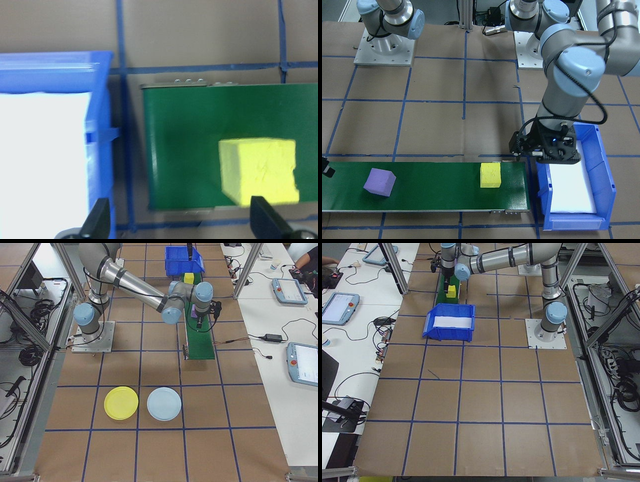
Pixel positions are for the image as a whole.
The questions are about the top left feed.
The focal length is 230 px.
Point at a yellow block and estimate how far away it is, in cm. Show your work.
Location: (259, 171)
Edge pixels: (221, 173), (294, 169)
Span in the image = sqrt((294 - 221)**2 + (173 - 169)**2) = 73 px
Physical span ~ 7.9 cm
Distance = focal length * physical span / span in the image = 230 * 7.9 / 73 = 24.9 cm
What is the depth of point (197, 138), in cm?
28.1
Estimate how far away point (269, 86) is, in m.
0.28
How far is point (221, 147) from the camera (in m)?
0.28
